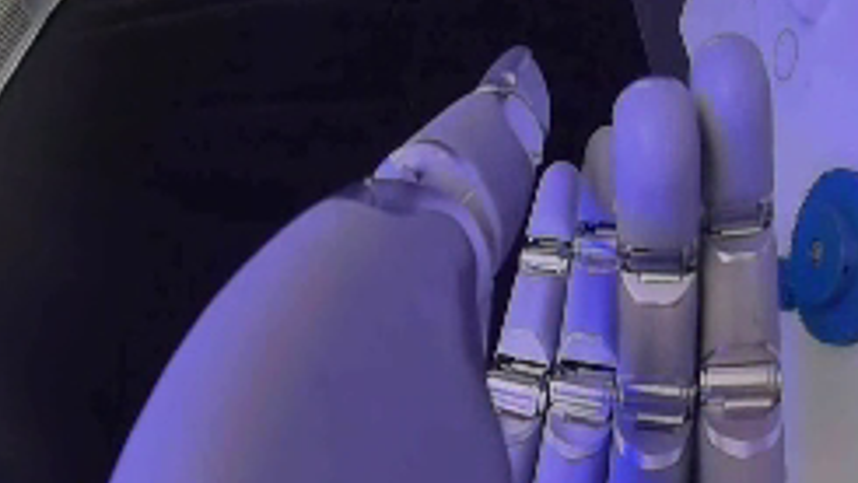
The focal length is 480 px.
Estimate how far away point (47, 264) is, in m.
0.815
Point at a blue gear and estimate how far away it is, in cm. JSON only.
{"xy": [842, 264], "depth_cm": 14.2}
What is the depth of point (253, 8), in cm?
101.5
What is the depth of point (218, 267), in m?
0.797
